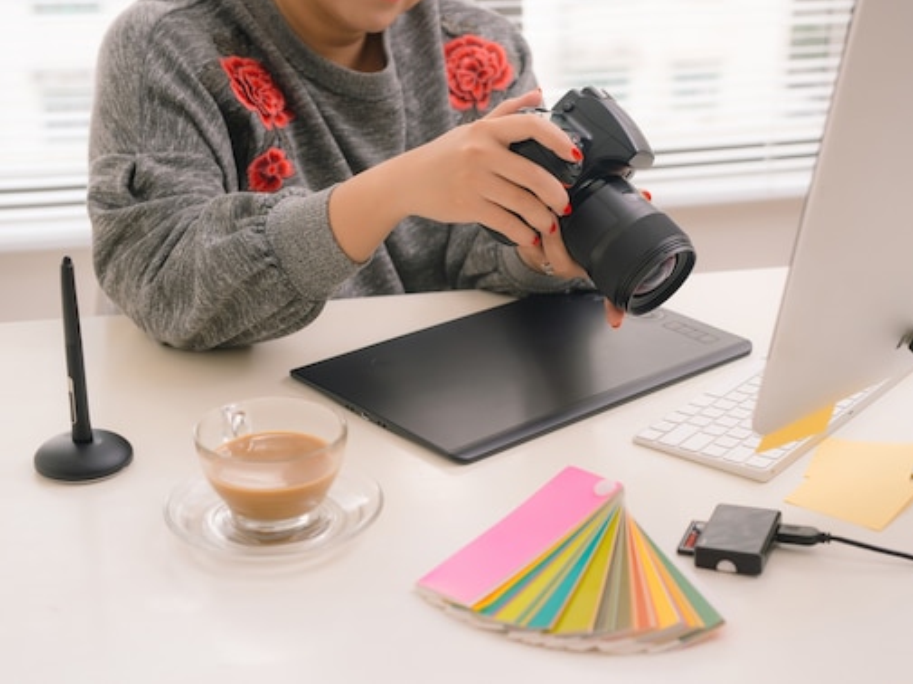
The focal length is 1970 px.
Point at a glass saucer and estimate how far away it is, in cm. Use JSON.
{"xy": [226, 540], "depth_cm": 130.3}
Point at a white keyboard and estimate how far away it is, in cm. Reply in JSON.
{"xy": [733, 429], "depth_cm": 147.0}
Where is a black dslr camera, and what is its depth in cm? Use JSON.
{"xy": [613, 205], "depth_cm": 144.0}
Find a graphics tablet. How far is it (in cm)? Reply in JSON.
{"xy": [516, 370], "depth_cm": 156.3}
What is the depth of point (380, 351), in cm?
160.1
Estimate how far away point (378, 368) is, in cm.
156.8
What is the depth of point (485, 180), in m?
1.466
